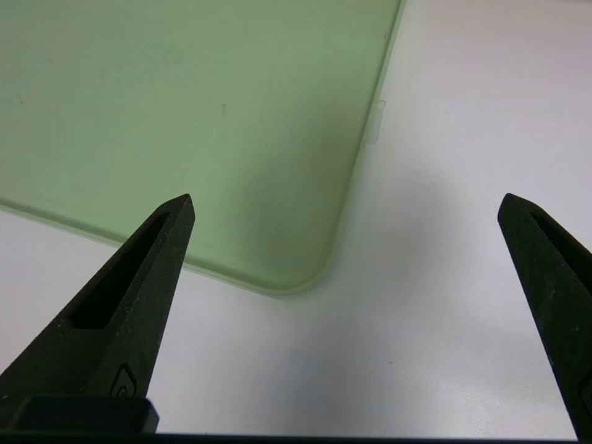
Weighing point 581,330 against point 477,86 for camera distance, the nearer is point 581,330.
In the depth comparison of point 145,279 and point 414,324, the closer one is point 145,279.
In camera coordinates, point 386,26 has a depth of 11 inches.
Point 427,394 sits 9 inches from the camera.
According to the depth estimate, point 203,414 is 10 inches from the camera.
